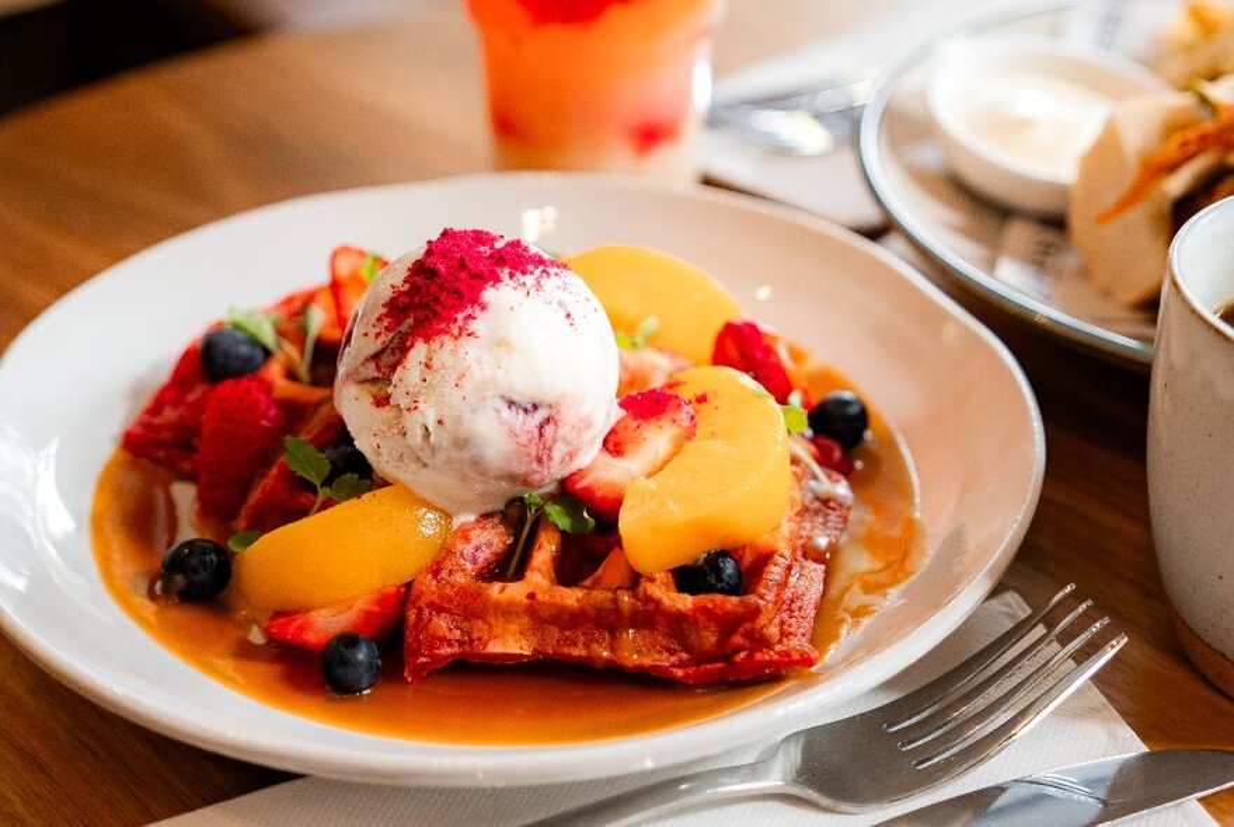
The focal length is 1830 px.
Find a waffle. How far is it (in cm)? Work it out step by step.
Location: (623, 600)
Edges: (408, 613), (821, 592)
Apparent size = sqrt((821 - 408)**2 + (613 - 592)**2) = 414 px
Real size ~ 9.3 cm
Depth = focal length * real size / apparent size = 1830 * 9.3 / 414 = 41.1 cm
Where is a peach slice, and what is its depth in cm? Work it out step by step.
Location: (342, 552)
Edges: (233, 586), (449, 516)
Apparent size = sqrt((449 - 233)**2 + (586 - 516)**2) = 227 px
Real size ~ 5.3 cm
Depth = focal length * real size / apparent size = 1830 * 5.3 / 227 = 42.7 cm
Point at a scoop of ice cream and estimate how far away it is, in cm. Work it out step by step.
Location: (477, 370)
Edges: (345, 421), (606, 323)
Apparent size = sqrt((606 - 345)**2 + (421 - 323)**2) = 279 px
Real size ~ 6.6 cm
Depth = focal length * real size / apparent size = 1830 * 6.6 / 279 = 43.3 cm
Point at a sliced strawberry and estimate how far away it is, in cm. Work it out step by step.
Location: (340, 620)
Edges: (267, 635), (403, 606)
Apparent size = sqrt((403 - 267)**2 + (635 - 606)**2) = 139 px
Real size ~ 3.2 cm
Depth = focal length * real size / apparent size = 1830 * 3.2 / 139 = 42.1 cm
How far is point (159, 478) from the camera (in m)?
0.479
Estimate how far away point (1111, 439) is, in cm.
50.1
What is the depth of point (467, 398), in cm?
42.5
